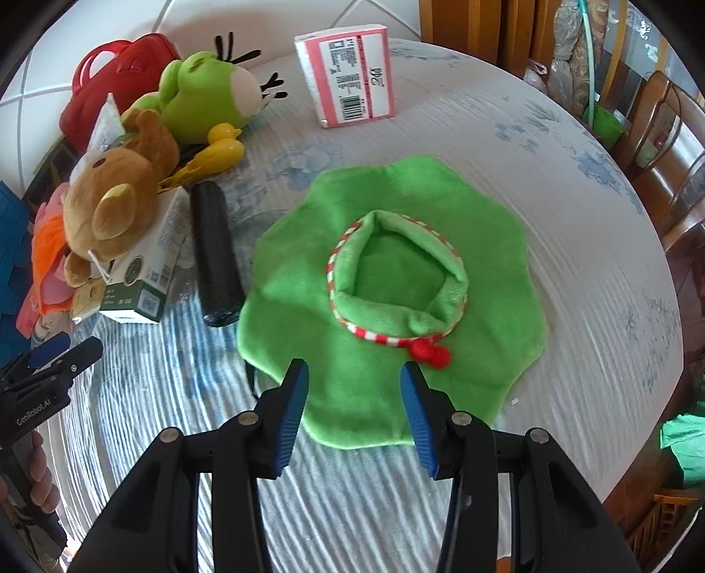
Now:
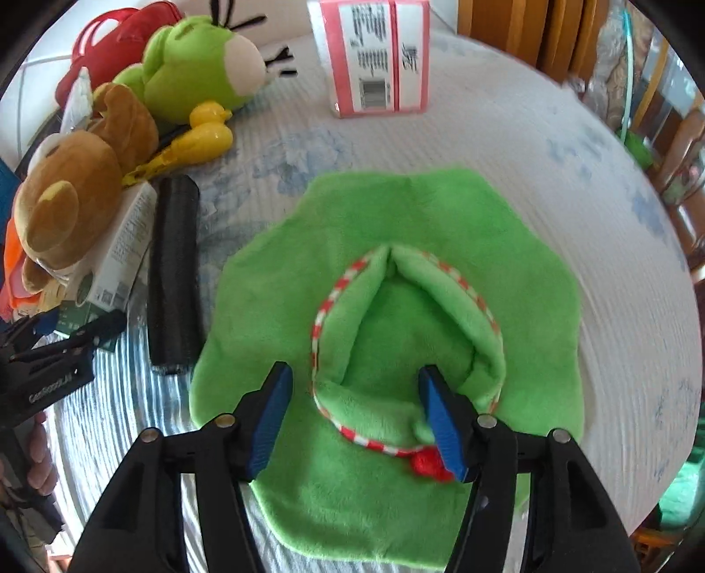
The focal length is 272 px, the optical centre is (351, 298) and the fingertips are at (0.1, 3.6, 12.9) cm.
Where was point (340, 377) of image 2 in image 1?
[351, 290]
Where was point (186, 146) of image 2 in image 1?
[207, 157]
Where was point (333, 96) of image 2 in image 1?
[321, 113]
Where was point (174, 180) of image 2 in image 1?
[203, 185]
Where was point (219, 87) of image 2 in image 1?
[227, 110]
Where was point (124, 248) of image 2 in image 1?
[166, 238]
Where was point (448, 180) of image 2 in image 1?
[413, 165]
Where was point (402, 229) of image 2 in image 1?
[383, 201]
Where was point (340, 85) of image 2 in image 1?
[325, 103]
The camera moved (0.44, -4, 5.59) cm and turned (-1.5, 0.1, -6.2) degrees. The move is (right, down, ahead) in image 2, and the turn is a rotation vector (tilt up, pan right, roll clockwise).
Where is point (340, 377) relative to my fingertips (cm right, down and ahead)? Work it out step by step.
In image 1: (351, 290)
Lens distortion: small
Corrected for the turn = (351, 290) rotated by (1.5, -0.1, 6.2) degrees = (352, 283)
Disparity in y = 283 − 377 = -94 px
Pixels from centre = 283 − 298 = -15 px
Depth = (focal length × move down − pixels from centre × move ahead) ÷ disparity = (272 × (-4) − (-15) × 5.59) ÷ (-94) = (-1088 − (-83.85)) ÷ (-94) = -1004.15 ÷ (-94) = 10.7 cm
Right of the camera = (x − centre x) × depth ÷ focal length = (340 − 351) × 10.7 ÷ 272 = -0.4 cm
Down from the camera = (y − centre y) × depth ÷ focal length = (377 − 298) × 10.7 ÷ 272 = 3.1 cm
From the fingertips = (right, down, depth) − fingertips = (-0.4, 3.1, 10.7) − (0.1, 3.6, 12.9) = (-0.5, -0.5, -2.2) cm
Is that point where the fingertips would close? yes
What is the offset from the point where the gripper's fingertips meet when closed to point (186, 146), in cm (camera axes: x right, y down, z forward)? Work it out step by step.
In image 1: (207, 157)
Lens distortion: too large to triangulate
Estimated depth ≈ 17.1 cm
Right of the camera ≈ -13.9 cm
Down from the camera ≈ -12.7 cm
From the fingertips = (right, down, depth) − fingertips = (-13.9, -12.7, 17.1) − (0.1, 3.6, 12.9) = (-14.0, -16.3, 4.2) cm
Is that point where the fingertips would close? no
